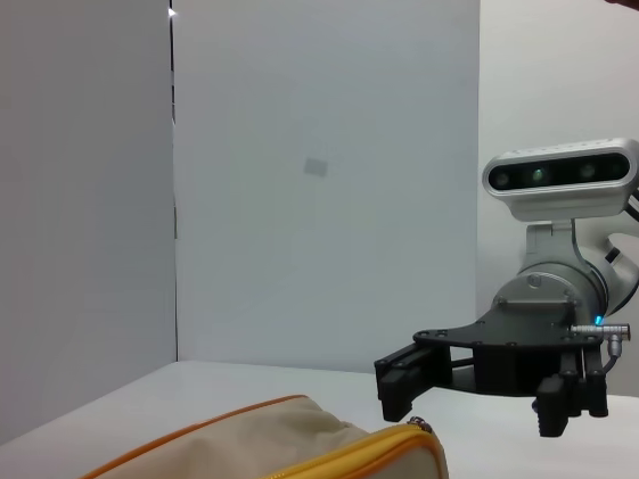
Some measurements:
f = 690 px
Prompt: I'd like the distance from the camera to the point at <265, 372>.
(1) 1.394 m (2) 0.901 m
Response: 2

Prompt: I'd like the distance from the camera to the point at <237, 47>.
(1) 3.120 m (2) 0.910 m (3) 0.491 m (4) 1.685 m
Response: 2

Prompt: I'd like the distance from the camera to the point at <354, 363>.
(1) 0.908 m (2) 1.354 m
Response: 1

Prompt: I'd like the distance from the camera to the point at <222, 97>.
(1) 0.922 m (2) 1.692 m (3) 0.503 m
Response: 1

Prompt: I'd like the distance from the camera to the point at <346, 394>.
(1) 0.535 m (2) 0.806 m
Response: 2

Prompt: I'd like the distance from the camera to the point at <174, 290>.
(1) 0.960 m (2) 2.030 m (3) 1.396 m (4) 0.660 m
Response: 1

